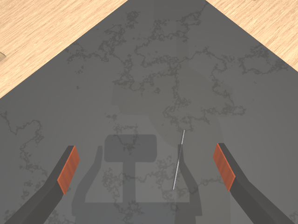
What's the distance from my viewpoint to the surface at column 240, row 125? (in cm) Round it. 22
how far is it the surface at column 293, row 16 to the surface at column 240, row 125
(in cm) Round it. 163
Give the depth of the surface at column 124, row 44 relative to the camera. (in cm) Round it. 26
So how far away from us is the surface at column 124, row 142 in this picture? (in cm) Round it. 23
